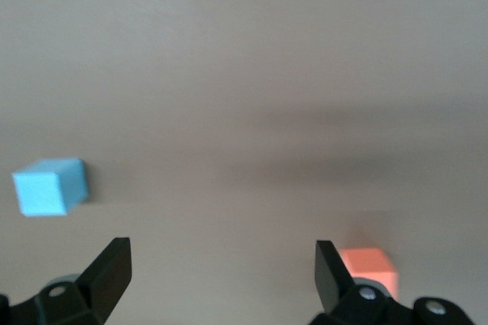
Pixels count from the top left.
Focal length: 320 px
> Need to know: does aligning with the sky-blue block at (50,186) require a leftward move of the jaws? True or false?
true
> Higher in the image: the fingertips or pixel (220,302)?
the fingertips
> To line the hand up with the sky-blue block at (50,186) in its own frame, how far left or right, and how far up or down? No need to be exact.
0.24 metres to the left and 0.04 metres down
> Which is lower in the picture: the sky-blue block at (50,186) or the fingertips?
the fingertips
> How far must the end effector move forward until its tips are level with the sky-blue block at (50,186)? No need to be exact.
around 0.24 metres
